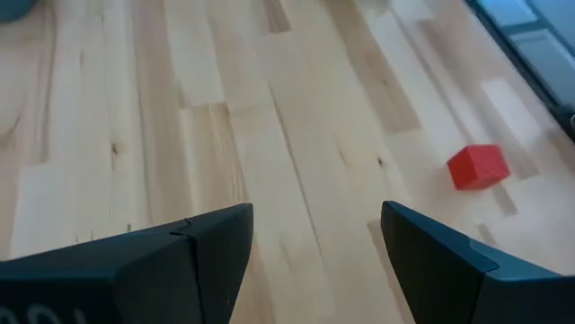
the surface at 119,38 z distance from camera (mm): 304
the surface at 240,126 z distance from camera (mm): 267
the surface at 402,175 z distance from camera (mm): 256
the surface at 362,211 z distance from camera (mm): 240
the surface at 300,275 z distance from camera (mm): 214
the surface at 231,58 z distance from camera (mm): 302
